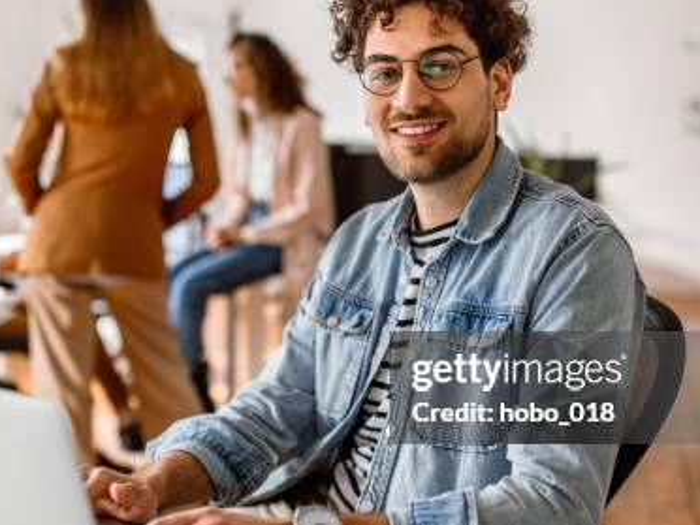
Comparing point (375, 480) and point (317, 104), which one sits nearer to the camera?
point (375, 480)

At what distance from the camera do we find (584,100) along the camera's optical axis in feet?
29.0

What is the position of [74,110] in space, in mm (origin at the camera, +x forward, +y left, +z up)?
(2871, 752, 416)

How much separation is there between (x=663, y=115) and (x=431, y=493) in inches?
313

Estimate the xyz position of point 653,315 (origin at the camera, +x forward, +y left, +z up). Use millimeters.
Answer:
(1257, -350, -61)

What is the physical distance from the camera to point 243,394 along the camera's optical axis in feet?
4.74

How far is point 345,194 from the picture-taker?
14.4 ft

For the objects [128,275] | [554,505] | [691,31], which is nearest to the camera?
[554,505]

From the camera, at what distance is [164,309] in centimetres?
314

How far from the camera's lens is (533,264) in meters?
1.22

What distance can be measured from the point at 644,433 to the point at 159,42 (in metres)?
2.08

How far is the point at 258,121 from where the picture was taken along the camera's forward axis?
3966 mm

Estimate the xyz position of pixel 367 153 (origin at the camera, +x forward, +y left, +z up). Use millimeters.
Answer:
(4374, -72, 446)

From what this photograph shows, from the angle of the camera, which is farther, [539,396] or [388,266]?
[388,266]

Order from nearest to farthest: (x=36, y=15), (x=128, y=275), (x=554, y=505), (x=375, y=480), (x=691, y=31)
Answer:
1. (x=554, y=505)
2. (x=375, y=480)
3. (x=128, y=275)
4. (x=36, y=15)
5. (x=691, y=31)

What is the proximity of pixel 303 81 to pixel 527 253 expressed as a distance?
2857 millimetres

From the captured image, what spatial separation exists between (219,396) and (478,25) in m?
3.60

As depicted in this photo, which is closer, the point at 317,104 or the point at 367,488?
the point at 367,488

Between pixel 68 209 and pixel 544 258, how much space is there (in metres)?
2.01

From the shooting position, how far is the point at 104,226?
2.94 meters

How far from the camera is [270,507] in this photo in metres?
1.36

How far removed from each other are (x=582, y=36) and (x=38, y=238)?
669 cm

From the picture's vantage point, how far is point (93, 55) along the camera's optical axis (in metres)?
2.85
